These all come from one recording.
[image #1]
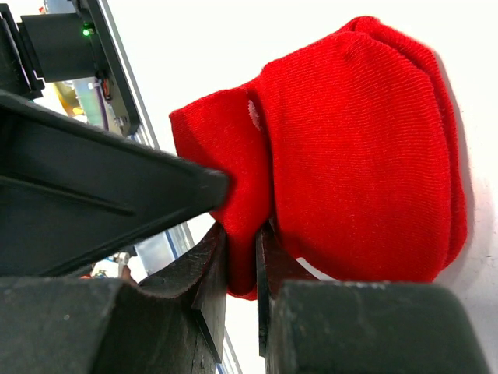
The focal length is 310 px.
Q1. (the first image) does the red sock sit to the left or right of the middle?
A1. Right

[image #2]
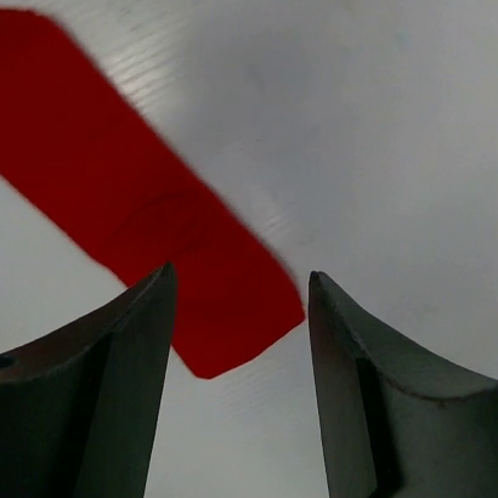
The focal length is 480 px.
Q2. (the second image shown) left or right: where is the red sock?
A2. Left

